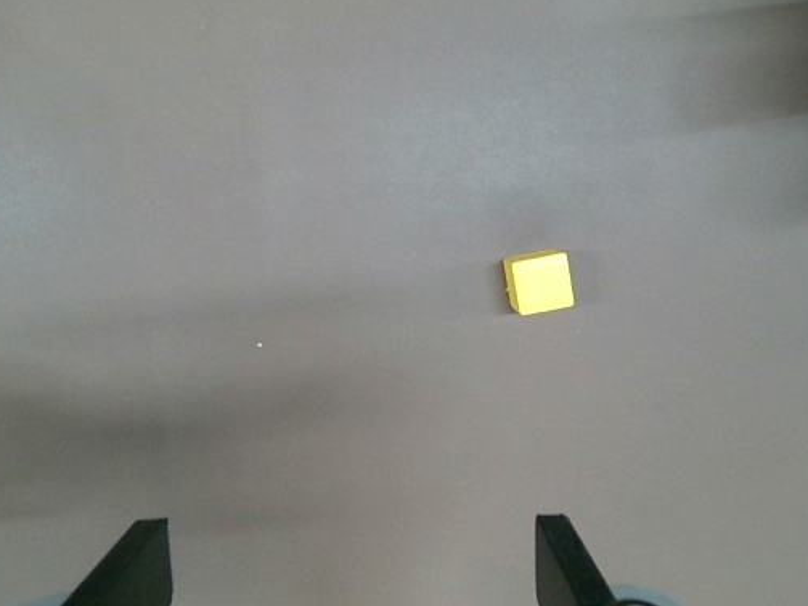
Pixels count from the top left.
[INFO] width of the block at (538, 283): 57 millimeters
